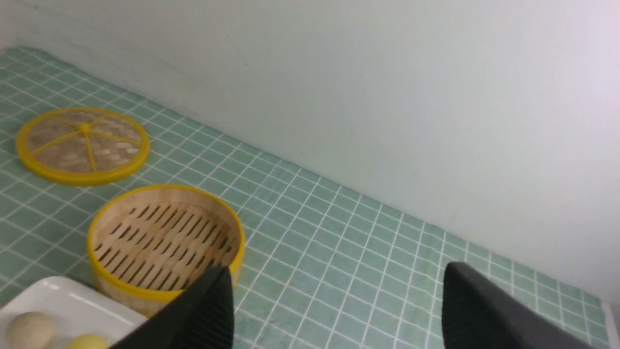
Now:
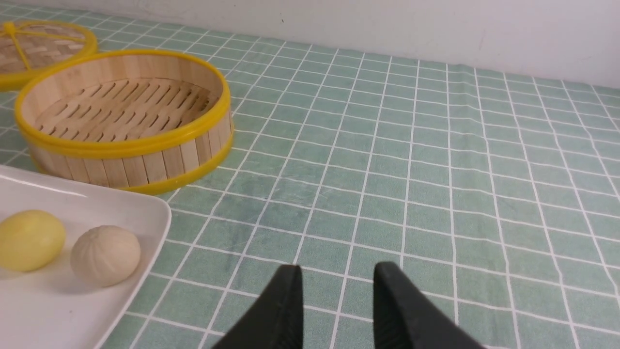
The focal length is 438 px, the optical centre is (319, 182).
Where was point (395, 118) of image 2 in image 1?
[368, 276]
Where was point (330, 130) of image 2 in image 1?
[314, 279]
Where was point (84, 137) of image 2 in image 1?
[130, 262]
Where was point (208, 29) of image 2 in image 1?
[241, 142]
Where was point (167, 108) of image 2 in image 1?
[196, 241]
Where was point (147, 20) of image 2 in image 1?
[194, 119]
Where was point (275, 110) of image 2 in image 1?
[276, 248]
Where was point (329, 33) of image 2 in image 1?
[337, 173]
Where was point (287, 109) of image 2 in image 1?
[286, 249]
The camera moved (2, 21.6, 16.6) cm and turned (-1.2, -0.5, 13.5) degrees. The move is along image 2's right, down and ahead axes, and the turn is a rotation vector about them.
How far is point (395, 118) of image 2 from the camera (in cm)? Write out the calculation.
Same point in image 1: (368, 276)
Lens distortion: small
Corrected for the turn = (368, 276) rotated by (1.2, 0.5, -13.5) degrees = (391, 252)
Parallax in y = 252 - 118 = 134 px
Pixels from centre = 252 - 182 = 70 px
Depth = (focal length * move down - pixels from centre * move ahead) / parallax = (438 * 21.6 - 70 * 16.6) / 134 = (9460.8 - 1162) / 134 = 8298.8 / 134 = 61.9 cm
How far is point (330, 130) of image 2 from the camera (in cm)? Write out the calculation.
Same point in image 1: (314, 279)
Lens distortion: small
Corrected for the turn = (314, 279) rotated by (1.2, 0.5, -13.5) degrees = (339, 268)
Parallax in y = 268 - 130 = 138 px
Pixels from centre = 268 - 182 = 86 px
Depth = (focal length * move down - pixels from centre * move ahead) / parallax = (438 * 21.6 - 86 * 16.6) / 138 = (9460.8 - 1427.6) / 138 = 8033.2 / 138 = 58.2 cm
